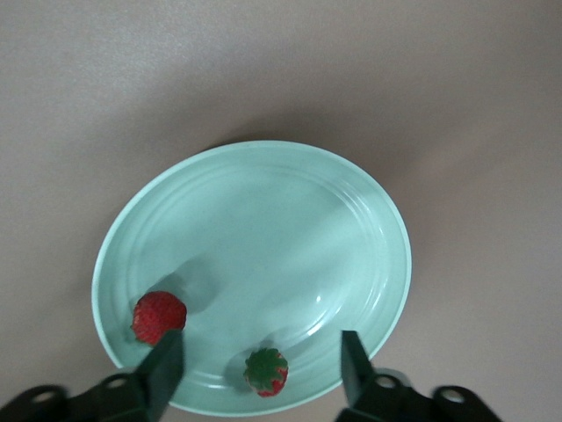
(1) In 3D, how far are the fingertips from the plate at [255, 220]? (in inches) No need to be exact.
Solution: 3 inches from the fingertips.
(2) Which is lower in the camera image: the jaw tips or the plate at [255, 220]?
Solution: In the camera image, the jaw tips appear lower than the plate at [255, 220].
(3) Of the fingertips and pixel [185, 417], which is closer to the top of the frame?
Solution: The fingertips are closer to the top edge than pixel [185, 417].
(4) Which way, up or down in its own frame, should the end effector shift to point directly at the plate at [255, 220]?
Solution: Move the gripper up.
